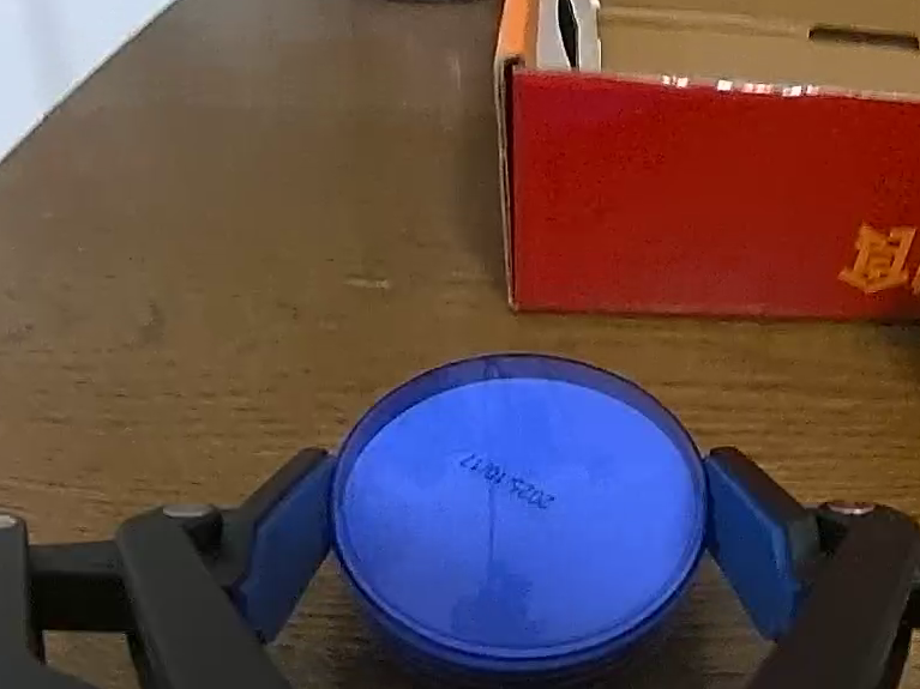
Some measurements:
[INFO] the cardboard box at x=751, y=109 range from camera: 7.7 inches
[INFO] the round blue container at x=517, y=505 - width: 2.3 inches
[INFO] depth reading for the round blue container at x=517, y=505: 5.5 inches
